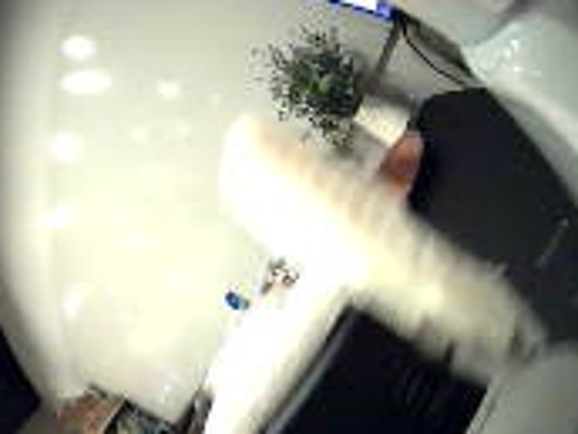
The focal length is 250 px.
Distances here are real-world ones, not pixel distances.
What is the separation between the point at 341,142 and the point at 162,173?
25.75 inches

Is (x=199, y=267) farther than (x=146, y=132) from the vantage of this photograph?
Yes

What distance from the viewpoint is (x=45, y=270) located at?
48.59 inches

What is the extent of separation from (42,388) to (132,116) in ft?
17.142

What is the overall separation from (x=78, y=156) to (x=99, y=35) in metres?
0.561

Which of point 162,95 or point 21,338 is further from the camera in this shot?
point 21,338

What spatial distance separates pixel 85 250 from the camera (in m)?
1.101

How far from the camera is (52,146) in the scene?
0.906 metres

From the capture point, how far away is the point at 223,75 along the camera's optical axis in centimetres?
77.2

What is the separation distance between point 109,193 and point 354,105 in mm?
1034

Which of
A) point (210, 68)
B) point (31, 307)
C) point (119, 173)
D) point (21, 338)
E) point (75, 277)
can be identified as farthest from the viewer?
point (21, 338)

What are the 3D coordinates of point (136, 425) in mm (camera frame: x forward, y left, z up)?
(1074, 890, -1331)

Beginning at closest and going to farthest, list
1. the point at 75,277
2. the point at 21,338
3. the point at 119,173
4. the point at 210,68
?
1. the point at 210,68
2. the point at 119,173
3. the point at 75,277
4. the point at 21,338

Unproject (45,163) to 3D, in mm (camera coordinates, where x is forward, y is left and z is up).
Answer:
(942, 1249, 345)

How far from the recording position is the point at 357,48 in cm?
70.0

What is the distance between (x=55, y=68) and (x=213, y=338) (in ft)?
5.160

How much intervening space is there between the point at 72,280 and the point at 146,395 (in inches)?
46.89

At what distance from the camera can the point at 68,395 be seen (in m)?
2.055

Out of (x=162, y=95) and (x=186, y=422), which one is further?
(x=186, y=422)

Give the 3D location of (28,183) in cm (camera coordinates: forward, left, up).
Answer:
(100.0, 150.5, 27.0)

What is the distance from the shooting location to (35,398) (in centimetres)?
290.0

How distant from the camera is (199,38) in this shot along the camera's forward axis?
726 mm

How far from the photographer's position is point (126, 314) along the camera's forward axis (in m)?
1.225
